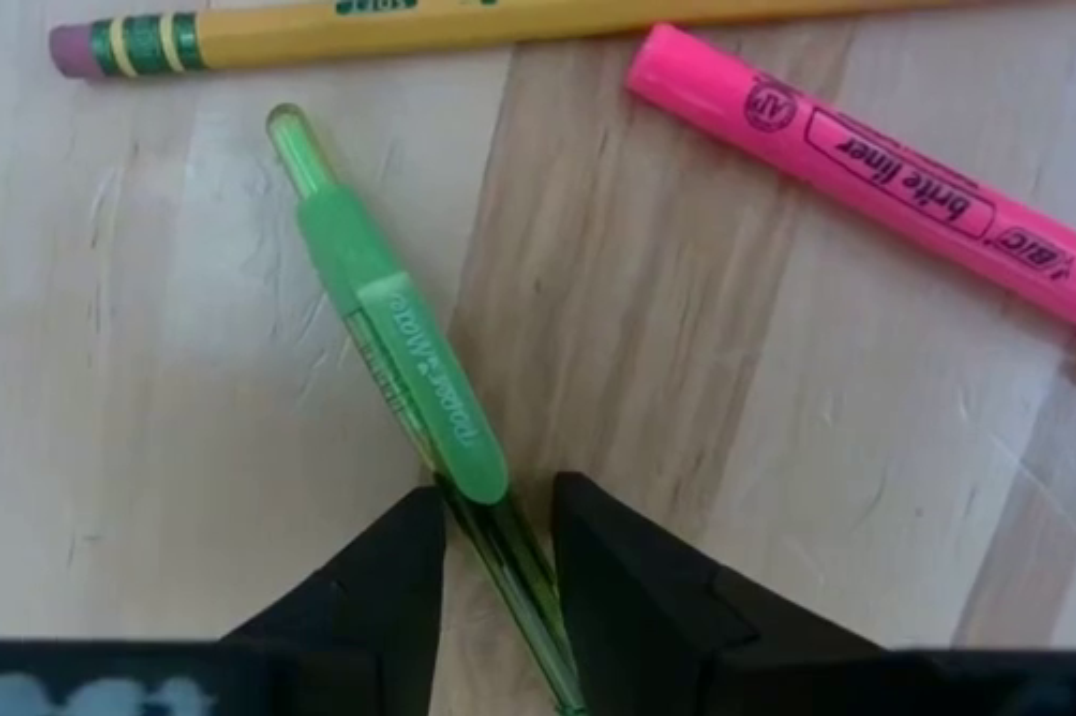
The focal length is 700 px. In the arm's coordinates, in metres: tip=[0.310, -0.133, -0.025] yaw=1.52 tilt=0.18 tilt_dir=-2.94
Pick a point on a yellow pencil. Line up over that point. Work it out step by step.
Yellow pencil: pixel (391, 33)
Where the gripper would land: (504, 514)
Error right in the image: about -0.014 m
Error up in the image: about 0.064 m
Image right, in the arm's axes = (cos(yaw), sin(yaw)) = (cos(1.52), sin(1.52)) = (0.051, 0.999)
Image up, in the arm's axes = (-sin(yaw), cos(yaw)) = (-0.999, 0.051)
Move = error right * image right + error up * image up = -0.014 * (0.051, 0.999) + 0.064 * (-0.999, 0.051) = (-0.065, -0.011) m
Target = tip + move = (0.310, -0.133) + (-0.065, -0.011) = (0.245, -0.144) m
Length of the move = sqrt((-0.065)^2 + (-0.011)^2) = 0.066 m
Lined up already (within 0.02 m)? 0.066 >= 0.02, so no
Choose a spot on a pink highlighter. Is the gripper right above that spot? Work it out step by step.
Pink highlighter: pixel (875, 174)
Where the gripper would land: (504, 514)
Error right in the image: about 0.040 m
Error up in the image: about 0.048 m
Image right, in the arm's axes = (cos(yaw), sin(yaw)) = (cos(1.52), sin(1.52)) = (0.051, 0.999)
Image up, in the arm's axes = (-sin(yaw), cos(yaw)) = (-0.999, 0.051)
Move = error right * image right + error up * image up = 0.040 * (0.051, 0.999) + 0.048 * (-0.999, 0.051) = (-0.046, 0.042) m
Target = tip + move = (0.310, -0.133) + (-0.046, 0.042) = (0.264, -0.091) m
Length of the move = sqrt((-0.046)^2 + 0.042^2) = 0.062 m
Lined up (within 0.02 m)? 0.062 >= 0.02, so no
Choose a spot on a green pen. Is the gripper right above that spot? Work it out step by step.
Green pen: pixel (391, 352)
Where the gripper would land: (504, 514)
Error right in the image: about -0.014 m
Error up in the image: about 0.028 m
Image right, in the arm's axes = (cos(yaw), sin(yaw)) = (cos(1.52), sin(1.52)) = (0.051, 0.999)
Image up, in the arm's axes = (-sin(yaw), cos(yaw)) = (-0.999, 0.051)
Move = error right * image right + error up * image up = -0.014 * (0.051, 0.999) + 0.028 * (-0.999, 0.051) = (-0.029, -0.013) m
Target = tip + move = (0.310, -0.133) + (-0.029, -0.013) = (0.281, -0.146) m
Length of the move = sqrt((-0.029)^2 + (-0.013)^2) = 0.032 m
Lined up (within 0.02 m)? 0.032 >= 0.02, so no
